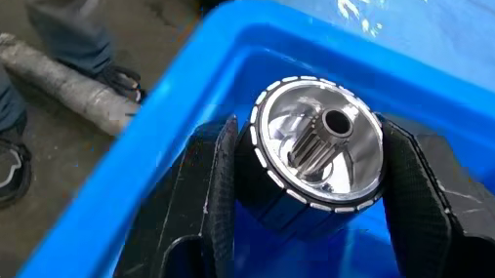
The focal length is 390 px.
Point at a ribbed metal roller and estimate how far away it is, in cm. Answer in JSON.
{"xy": [309, 146], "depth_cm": 8.4}
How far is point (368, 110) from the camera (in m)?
0.091
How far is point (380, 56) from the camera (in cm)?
13.2
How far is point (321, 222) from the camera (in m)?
0.083
